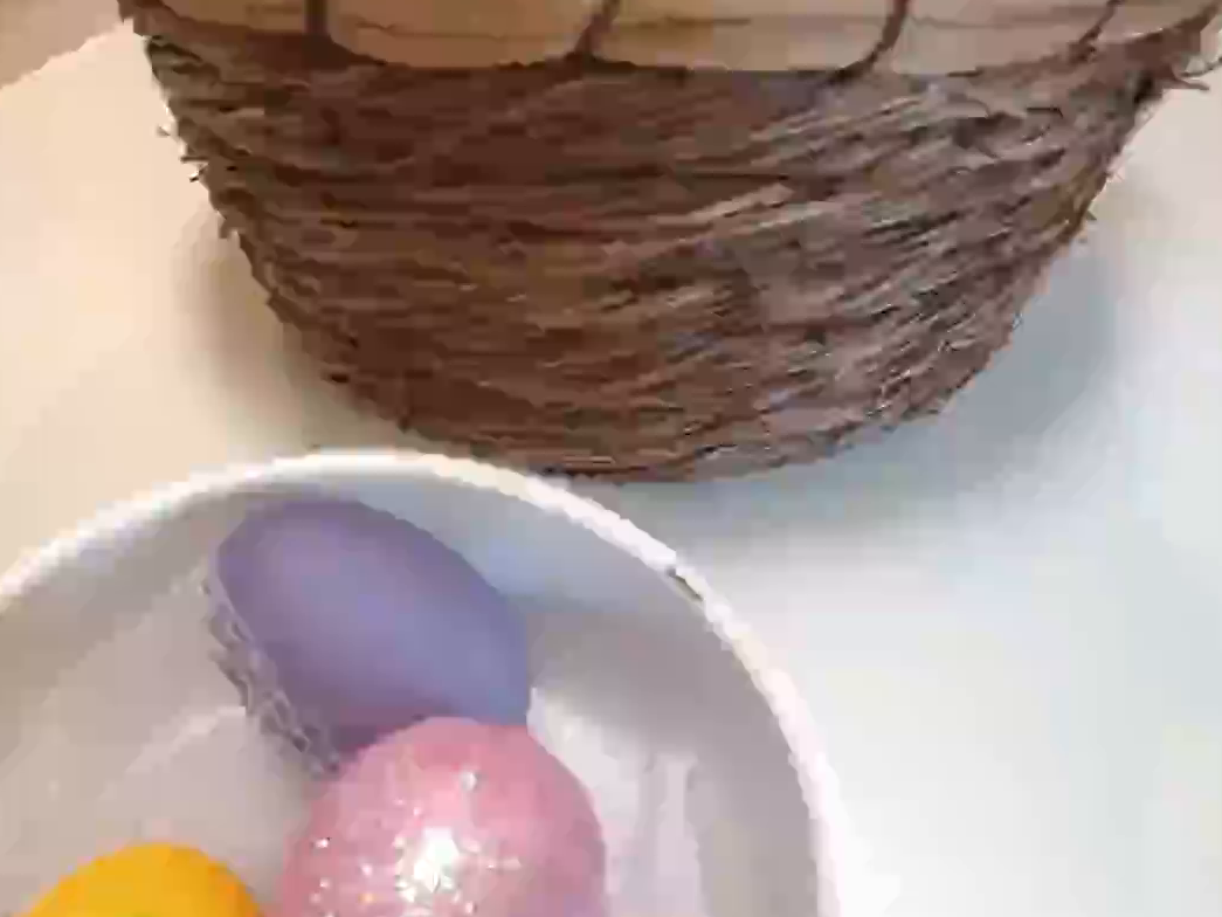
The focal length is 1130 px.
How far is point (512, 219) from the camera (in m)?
0.185
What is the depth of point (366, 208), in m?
0.194
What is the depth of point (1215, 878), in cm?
19.3
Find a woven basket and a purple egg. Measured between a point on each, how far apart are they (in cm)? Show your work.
Woven basket: at (687, 160), depth: about 16.9 cm
Purple egg: at (354, 627), depth: about 16.3 cm
Gap in the image plane: about 8.6 cm
Depth gap = 16.9 - 16.3 = 0.6 cm
Straight-line distance = sqrt(gap in the image plane^2 + depth gap^2) = sqrt(8.6^2 + 0.6^2) = 8.6 cm
